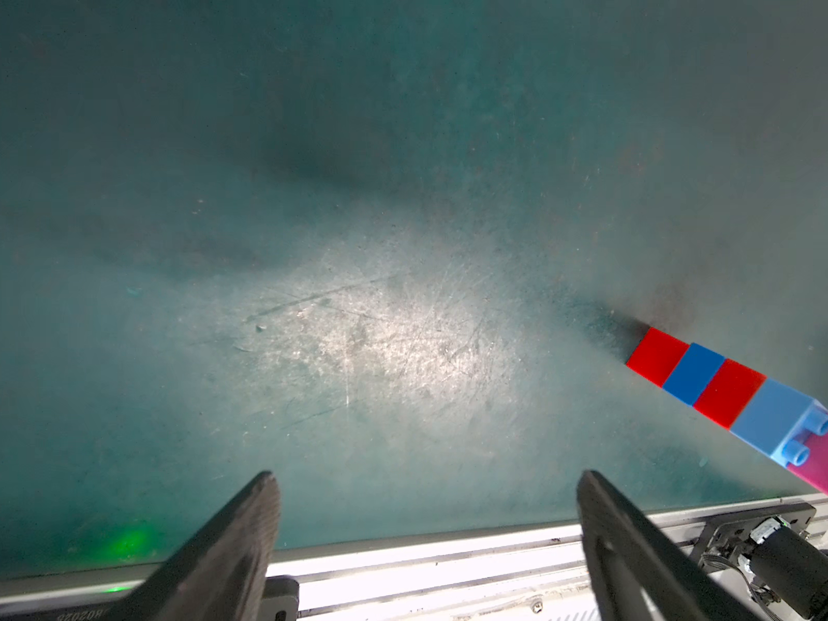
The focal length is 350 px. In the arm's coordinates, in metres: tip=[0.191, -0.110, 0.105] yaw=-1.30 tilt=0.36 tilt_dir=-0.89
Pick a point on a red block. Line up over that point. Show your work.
Red block: pixel (658, 354)
Spot straight below the gripper: (368, 348)
Offset right in the image ≈ 0.186 m
Offset up in the image ≈ -0.026 m
Image right, in the arm's axes = (cos(yaw), sin(yaw)) = (cos(-1.30), sin(-1.30)) = (0.267, -0.964)
Image up, in the arm's axes = (-sin(yaw), cos(yaw)) = (0.964, 0.267)
Move = offset right × image right + offset up × image up = 0.186 × (0.267, -0.964) + (-0.026) × (0.964, 0.267) = (0.025, -0.186) m
Target = tip + move = (0.191, -0.110) + (0.025, -0.186) = (0.216, -0.296) m
Distance to move = √(0.025² + (-0.186)²) = 0.188 m
Lined up to begin with (within 0.02 m)? 0.188 ≥ 0.02, so no
